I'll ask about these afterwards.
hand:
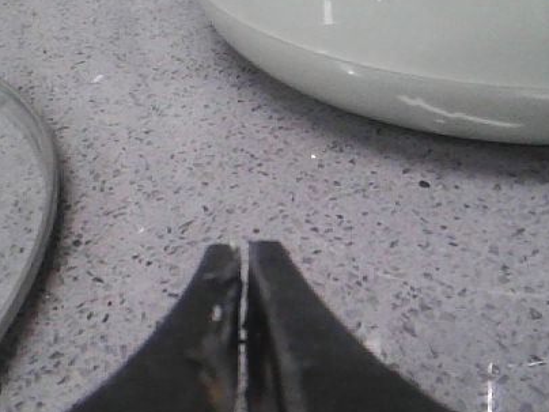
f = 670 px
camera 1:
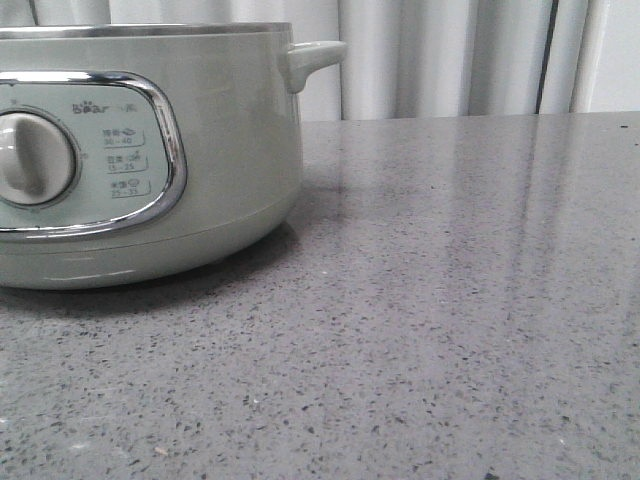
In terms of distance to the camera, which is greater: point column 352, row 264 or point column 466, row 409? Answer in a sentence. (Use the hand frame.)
Between point column 352, row 264 and point column 466, row 409, the object deeper in the scene is point column 352, row 264.
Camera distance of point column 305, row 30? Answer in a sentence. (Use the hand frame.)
In camera coordinates, point column 305, row 30 has a depth of 8.1 inches.
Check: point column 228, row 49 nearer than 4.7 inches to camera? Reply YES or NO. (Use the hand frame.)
NO
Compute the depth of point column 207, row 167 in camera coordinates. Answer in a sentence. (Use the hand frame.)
In camera coordinates, point column 207, row 167 has a depth of 8.9 inches.
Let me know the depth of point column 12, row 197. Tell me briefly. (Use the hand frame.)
The camera depth at point column 12, row 197 is 8.6 inches.
